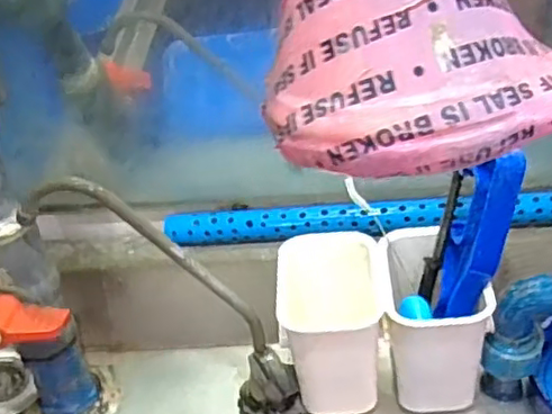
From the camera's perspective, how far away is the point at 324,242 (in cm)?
51.4

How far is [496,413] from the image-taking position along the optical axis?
1.679ft

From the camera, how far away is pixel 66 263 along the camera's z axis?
1.944 feet

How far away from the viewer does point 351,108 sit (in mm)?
126

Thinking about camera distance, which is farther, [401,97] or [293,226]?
[293,226]

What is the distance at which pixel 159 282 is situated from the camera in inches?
23.27

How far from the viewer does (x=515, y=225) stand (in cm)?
55.3

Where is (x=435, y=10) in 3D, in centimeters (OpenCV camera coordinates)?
(2.8, -3.5, 12.3)

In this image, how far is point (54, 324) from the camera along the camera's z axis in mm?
471

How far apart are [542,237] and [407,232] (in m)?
0.128

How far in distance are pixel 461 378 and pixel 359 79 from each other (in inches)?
16.51

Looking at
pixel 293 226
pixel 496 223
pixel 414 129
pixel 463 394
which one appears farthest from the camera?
pixel 293 226

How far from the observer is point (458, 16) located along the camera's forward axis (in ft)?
0.405

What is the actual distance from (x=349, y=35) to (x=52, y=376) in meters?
0.468

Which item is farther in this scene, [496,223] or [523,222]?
[523,222]

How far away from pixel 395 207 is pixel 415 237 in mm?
55

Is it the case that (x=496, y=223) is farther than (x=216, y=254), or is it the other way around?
(x=216, y=254)

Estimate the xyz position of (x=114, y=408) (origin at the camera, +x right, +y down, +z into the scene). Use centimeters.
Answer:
(-12.8, 16.0, 55.8)

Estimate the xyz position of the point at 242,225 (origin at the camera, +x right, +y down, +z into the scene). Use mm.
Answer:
(-28, 15, 573)

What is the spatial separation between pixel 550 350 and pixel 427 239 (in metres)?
0.137

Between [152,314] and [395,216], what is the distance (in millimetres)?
219

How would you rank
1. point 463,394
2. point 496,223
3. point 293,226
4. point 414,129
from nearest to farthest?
point 414,129 < point 496,223 < point 463,394 < point 293,226

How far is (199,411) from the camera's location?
0.548 m
